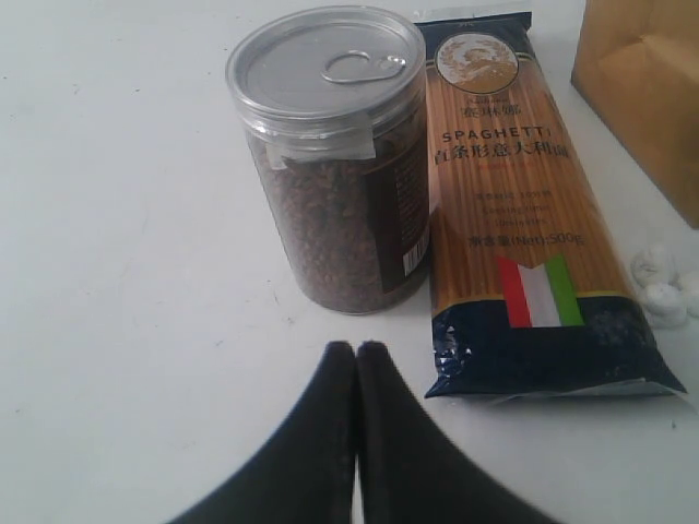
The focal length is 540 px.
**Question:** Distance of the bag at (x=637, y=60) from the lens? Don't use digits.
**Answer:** twenty-eight centimetres

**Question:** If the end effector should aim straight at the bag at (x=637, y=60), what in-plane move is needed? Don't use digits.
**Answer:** right fifteen centimetres; up six centimetres

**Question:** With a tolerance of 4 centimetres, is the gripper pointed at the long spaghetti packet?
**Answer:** no

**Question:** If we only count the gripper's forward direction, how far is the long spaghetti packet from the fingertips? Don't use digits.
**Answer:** ten centimetres

